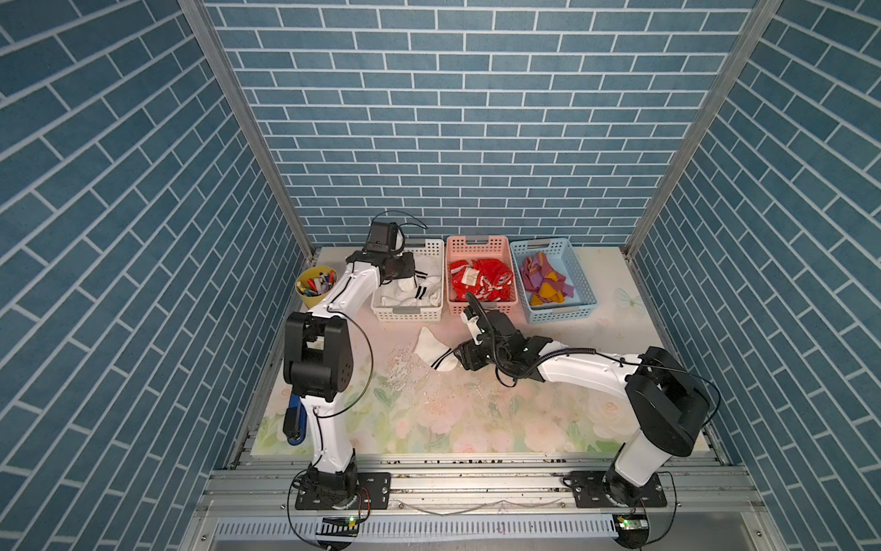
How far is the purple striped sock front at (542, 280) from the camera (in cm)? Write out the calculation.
Actual span ≈ 17.8 cm
Opposite edges: (526, 257), (557, 304)
Span in the image = √((557 − 526)² + (304 − 257)²) = 56 px
Focal length ≈ 340 px
Depth = focal length × actual span / span in the image = 340 × 17.8 / 56 = 108.1 cm
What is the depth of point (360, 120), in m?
0.903
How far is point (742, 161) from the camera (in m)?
0.789
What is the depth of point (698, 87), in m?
0.844
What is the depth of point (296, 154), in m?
0.973
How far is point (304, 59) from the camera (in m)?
0.792
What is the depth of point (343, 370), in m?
0.549
